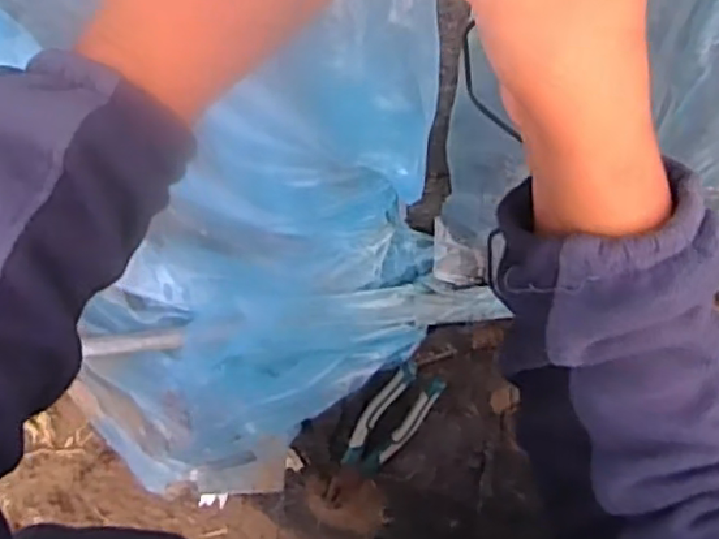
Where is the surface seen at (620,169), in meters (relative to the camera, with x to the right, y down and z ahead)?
(0.094, -0.036, 0.291)

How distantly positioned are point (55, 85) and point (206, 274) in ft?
1.628

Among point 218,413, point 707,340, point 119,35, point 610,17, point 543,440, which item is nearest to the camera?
point 610,17

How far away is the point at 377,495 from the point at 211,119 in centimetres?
44.7

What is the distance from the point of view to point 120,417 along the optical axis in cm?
84.6

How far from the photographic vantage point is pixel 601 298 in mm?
307

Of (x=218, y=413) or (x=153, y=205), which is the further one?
(x=218, y=413)

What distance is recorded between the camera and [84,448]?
3.662 feet

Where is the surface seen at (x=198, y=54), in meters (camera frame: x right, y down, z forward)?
(-0.072, -0.096, 0.360)

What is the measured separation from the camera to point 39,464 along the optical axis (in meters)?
1.144

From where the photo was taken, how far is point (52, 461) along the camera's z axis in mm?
1138

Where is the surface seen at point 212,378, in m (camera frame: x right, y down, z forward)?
(-0.146, 0.108, 0.795)

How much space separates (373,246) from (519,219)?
42.1 centimetres

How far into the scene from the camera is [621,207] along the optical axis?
29.9cm

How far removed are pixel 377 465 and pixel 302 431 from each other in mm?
92

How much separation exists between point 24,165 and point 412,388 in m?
0.566

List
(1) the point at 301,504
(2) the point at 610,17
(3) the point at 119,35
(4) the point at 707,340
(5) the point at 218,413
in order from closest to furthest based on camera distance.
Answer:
(2) the point at 610,17 → (4) the point at 707,340 → (3) the point at 119,35 → (5) the point at 218,413 → (1) the point at 301,504

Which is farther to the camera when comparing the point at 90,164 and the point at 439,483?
the point at 439,483

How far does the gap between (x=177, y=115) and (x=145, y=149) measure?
2.4 cm

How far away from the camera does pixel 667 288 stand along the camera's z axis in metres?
0.301

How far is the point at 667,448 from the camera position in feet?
1.125

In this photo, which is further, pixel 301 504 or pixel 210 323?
pixel 301 504

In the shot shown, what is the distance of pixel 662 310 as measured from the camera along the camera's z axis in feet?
1.000
